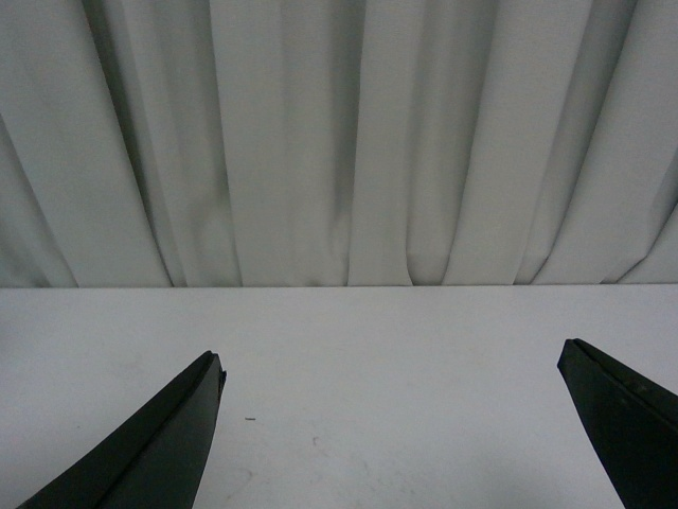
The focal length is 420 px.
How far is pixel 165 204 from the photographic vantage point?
484 mm

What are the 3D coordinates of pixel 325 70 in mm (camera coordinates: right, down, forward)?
(-13, -183, 407)

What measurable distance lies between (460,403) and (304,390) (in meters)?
0.152

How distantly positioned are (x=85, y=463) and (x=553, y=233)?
556 millimetres

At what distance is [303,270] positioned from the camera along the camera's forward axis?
556 millimetres

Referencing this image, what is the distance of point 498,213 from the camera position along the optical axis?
1.593ft

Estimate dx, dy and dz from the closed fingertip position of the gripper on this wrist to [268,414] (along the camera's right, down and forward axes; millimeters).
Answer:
(-74, 123, 295)

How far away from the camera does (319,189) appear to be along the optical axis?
480 millimetres

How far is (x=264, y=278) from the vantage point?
1.839ft

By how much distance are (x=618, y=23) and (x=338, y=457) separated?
18.51 inches

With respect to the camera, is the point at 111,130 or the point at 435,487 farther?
the point at 111,130

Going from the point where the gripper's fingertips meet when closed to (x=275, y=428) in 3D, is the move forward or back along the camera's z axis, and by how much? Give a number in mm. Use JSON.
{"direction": "forward", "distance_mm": 281}

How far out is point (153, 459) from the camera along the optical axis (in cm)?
7.5

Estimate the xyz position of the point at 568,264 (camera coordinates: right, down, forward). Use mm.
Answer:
(297, 6, 544)

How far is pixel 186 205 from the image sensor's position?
49.0 cm

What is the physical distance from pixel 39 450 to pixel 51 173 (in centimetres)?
28.4

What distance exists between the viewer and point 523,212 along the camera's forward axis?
0.483 metres

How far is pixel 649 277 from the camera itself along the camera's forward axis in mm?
558

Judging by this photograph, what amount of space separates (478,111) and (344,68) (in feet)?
0.465

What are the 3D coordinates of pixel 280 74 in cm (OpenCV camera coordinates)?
(-5.6, -17.6, 39.9)

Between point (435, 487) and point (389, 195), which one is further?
point (389, 195)

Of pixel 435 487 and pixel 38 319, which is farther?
pixel 38 319

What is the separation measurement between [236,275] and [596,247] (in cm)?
46.1

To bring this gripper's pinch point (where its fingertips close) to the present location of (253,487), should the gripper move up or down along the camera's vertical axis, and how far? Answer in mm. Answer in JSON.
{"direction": "down", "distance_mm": 159}

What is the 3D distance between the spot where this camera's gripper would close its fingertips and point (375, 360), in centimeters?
37.0
